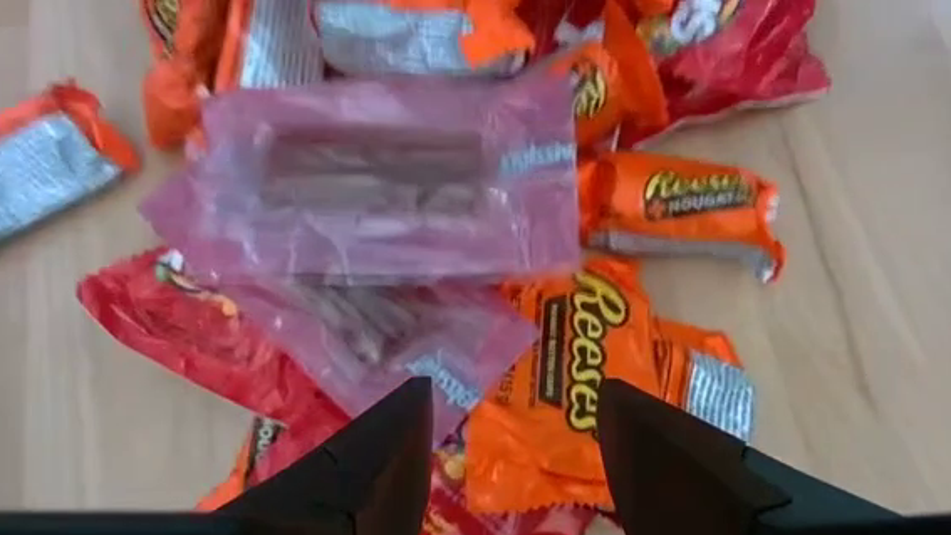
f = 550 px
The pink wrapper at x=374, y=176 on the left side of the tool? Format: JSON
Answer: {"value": true}
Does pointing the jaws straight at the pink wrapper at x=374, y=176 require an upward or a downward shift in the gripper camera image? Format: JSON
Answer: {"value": "up"}
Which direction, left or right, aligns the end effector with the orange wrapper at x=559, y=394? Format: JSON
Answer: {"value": "right"}
